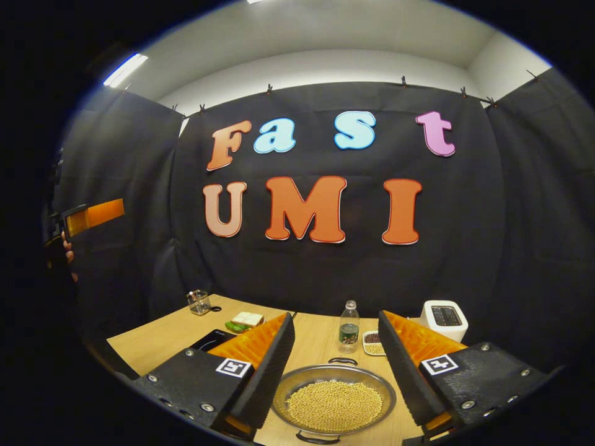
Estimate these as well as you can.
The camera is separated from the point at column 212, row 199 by 106 cm.
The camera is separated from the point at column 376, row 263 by 79 cm.
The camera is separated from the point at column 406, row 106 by 77 cm.
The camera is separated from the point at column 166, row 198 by 116 cm.
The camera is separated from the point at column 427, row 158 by 73 cm.
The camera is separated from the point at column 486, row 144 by 61 cm.
